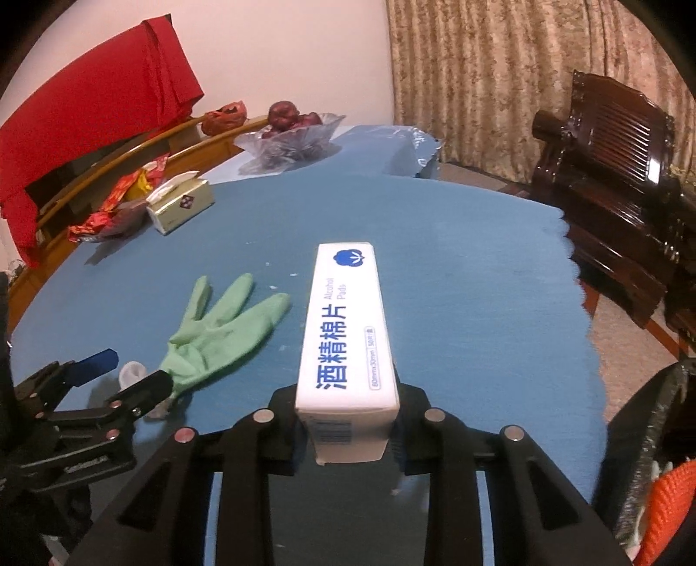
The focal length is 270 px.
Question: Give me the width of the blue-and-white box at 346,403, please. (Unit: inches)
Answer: 1.2 in wide.

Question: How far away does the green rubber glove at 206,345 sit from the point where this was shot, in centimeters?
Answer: 18.9 cm, roughly.

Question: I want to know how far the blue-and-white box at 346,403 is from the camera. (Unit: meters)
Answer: The blue-and-white box at 346,403 sits about 0.077 m away.

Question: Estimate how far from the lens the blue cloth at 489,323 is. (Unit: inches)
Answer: Its depth is about 7.3 in.

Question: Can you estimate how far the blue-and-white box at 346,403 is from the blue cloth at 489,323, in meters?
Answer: ~0.153 m

